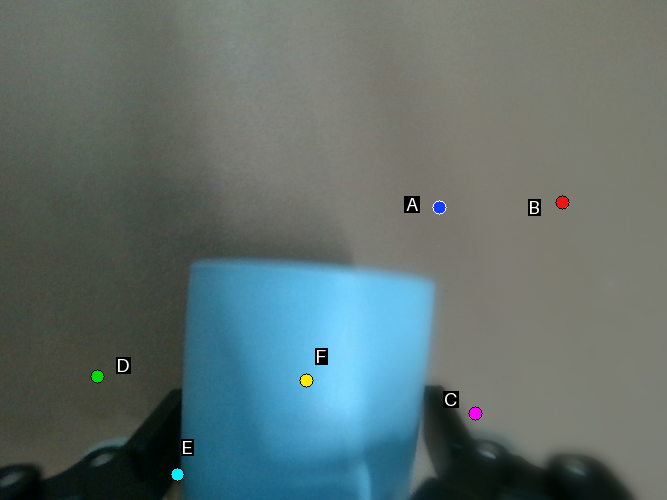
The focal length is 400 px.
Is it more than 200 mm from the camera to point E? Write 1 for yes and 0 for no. 0
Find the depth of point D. 152 mm.
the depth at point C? 191 mm.
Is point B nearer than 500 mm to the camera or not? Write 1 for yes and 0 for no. 1
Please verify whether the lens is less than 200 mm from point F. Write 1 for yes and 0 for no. 1
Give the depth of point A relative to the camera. 207 mm.
